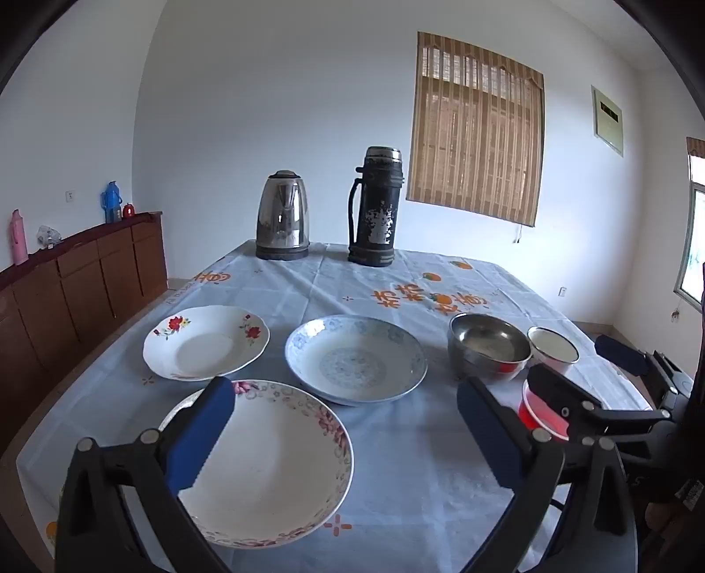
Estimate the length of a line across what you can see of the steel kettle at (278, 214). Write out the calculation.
Real size ≈ 13.4 cm
Edges: (257, 214), (305, 214)
Size in the image = 305 − 257 = 48 px
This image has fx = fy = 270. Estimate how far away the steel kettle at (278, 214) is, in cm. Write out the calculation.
Distance from the camera = focal length × real size ÷ size in the image = 270 × 13.4 ÷ 48 = 75.4 cm
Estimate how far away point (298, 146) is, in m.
1.726
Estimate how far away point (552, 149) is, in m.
1.515
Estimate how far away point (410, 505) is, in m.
0.173
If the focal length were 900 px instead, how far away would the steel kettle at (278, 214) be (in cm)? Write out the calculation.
Distance from the camera = focal length × real size ÷ size in the image = 900 × 13.4 ÷ 48 = 251.2 cm
